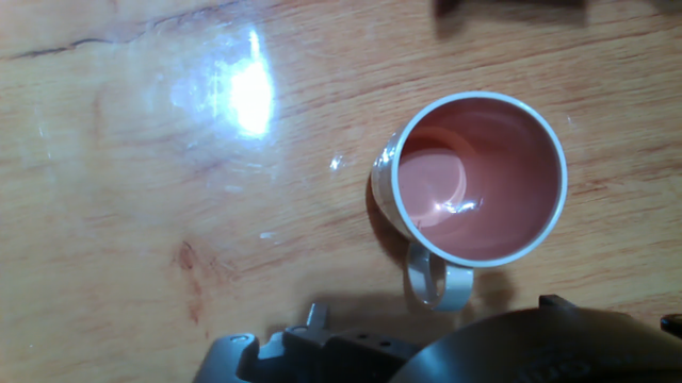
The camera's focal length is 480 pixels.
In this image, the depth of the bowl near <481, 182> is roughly 30.5 cm.
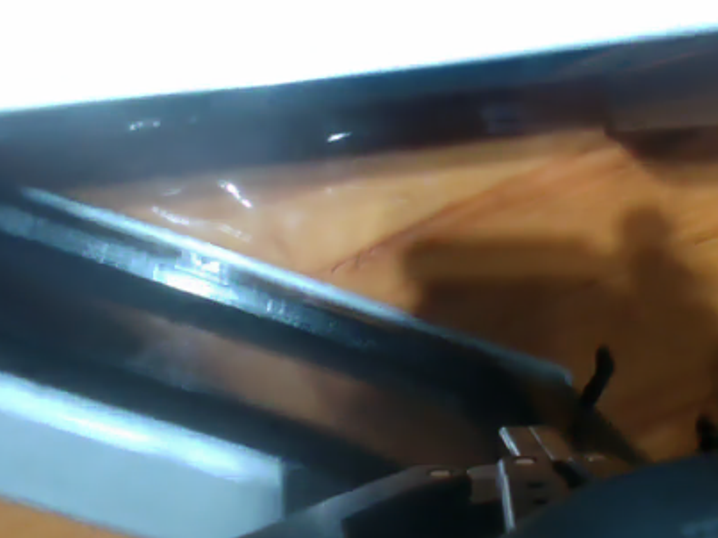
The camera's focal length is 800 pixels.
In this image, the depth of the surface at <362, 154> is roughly 44.8 cm.
